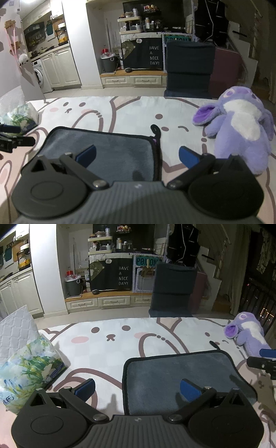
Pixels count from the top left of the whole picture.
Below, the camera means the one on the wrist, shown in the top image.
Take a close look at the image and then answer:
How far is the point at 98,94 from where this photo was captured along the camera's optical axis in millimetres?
2004

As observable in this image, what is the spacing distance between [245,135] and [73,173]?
0.864 feet

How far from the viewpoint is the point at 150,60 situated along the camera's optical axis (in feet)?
5.850

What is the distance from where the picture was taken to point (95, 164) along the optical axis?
22.9 cm

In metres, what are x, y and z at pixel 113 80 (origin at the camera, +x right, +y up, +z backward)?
(-0.393, 0.604, -2.008)

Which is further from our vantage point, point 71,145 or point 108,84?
point 108,84

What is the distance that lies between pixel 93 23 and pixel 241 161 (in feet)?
7.219

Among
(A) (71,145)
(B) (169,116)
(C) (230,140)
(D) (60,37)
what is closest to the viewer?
(C) (230,140)

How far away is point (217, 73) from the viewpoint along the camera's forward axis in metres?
1.340

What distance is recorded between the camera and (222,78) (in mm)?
1370

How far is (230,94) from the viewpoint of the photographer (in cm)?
25.2

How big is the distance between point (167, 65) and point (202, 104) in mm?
631

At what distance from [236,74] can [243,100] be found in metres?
1.653

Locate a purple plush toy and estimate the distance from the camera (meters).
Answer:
[241,124], 0.192 meters

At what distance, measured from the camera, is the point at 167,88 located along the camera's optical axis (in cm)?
102.8

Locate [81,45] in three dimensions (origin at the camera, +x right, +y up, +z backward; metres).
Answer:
(-0.898, 1.139, -1.657)

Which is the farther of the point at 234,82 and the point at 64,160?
the point at 234,82

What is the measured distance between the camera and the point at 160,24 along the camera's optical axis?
56.76 inches
